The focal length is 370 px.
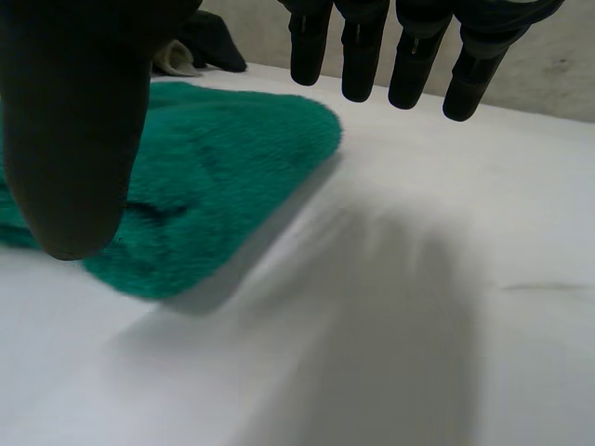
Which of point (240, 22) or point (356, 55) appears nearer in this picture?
point (356, 55)

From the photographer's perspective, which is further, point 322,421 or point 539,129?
point 539,129

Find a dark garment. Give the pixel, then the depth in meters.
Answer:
(210, 41), 0.597 meters

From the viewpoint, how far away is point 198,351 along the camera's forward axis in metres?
0.13

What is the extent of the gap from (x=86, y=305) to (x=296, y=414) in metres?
0.09

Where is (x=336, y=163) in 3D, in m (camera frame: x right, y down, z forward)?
(0.033, -0.046, 0.294)

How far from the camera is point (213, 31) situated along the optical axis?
585mm

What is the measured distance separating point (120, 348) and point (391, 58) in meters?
0.66

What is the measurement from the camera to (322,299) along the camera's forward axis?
156mm

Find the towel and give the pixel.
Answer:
(187, 187)

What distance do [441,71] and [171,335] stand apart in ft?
2.09

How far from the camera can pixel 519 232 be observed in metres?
0.22

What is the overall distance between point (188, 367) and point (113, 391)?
0.077ft

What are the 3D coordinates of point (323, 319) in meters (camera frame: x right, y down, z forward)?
(0.012, 0.040, 0.146)

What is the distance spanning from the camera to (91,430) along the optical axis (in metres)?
0.11

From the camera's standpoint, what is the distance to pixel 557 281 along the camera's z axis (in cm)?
17.8

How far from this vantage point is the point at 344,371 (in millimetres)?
126

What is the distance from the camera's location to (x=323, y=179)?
263mm

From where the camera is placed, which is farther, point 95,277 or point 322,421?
point 95,277
